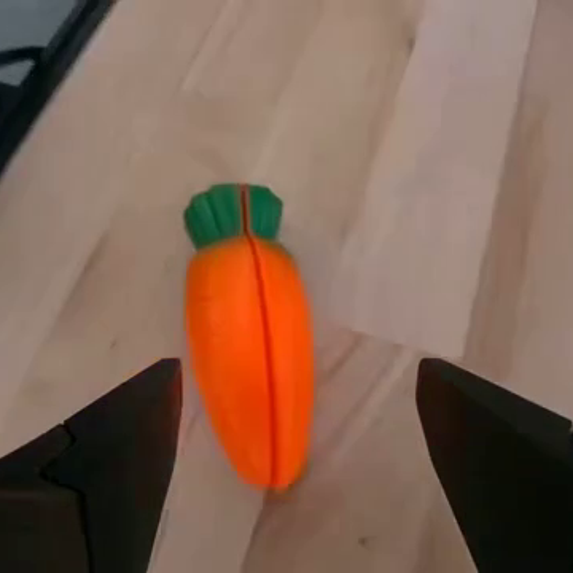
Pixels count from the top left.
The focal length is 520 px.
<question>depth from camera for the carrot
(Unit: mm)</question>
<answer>134</answer>
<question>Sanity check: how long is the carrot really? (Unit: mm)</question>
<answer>87</answer>
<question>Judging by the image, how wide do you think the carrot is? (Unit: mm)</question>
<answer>34</answer>
